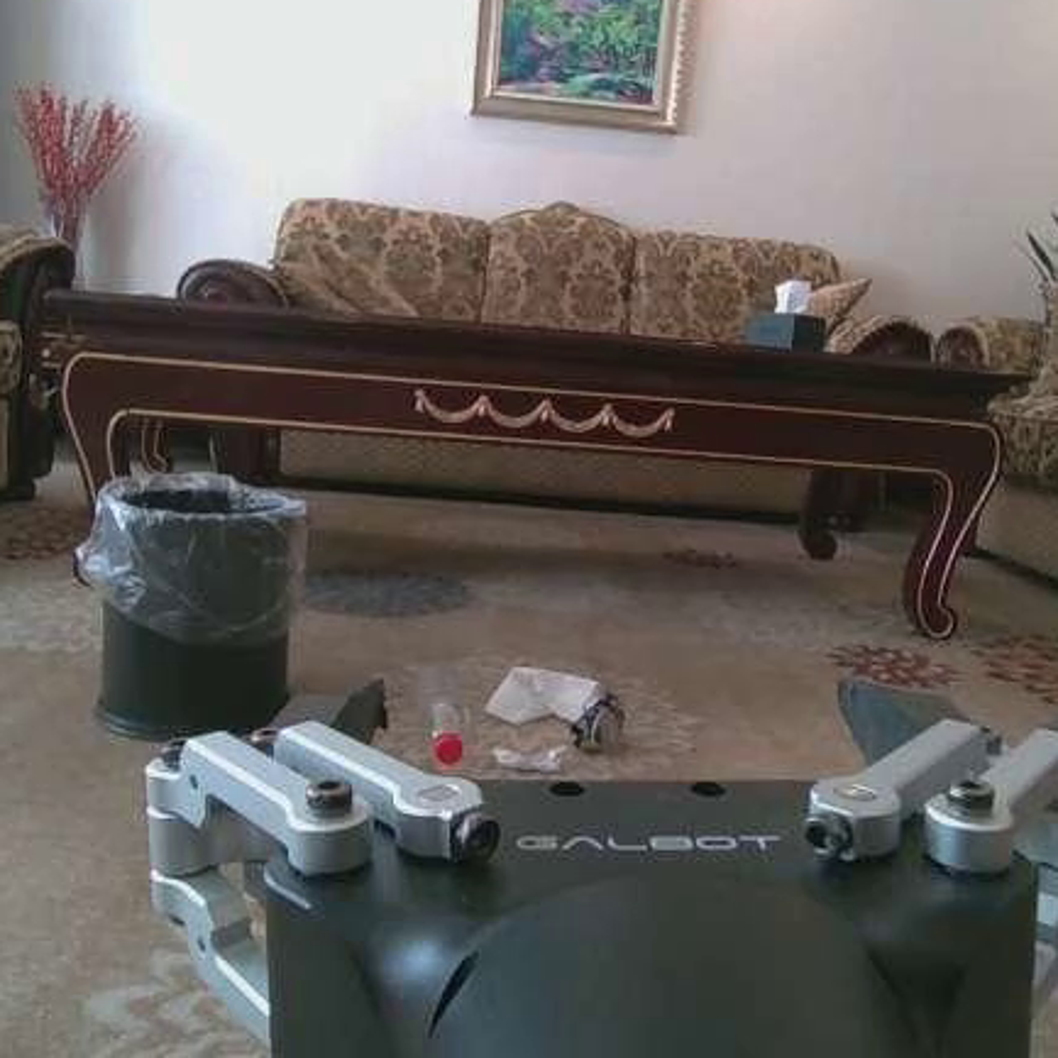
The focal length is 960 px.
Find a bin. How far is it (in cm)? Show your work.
Pixel: (191, 602)
Endpoints: (103, 607), (296, 607)
Span in pixels = 296 - 103 = 193 px
Actual span ≈ 21.1 cm
Depth = focal length · actual span / span in pixels = 960 · 21.1 / 193 = 105.0 cm
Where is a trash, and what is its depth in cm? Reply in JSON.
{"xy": [538, 692], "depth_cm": 122.6}
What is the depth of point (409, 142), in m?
3.60
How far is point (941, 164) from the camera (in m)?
3.68
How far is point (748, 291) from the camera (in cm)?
337.8
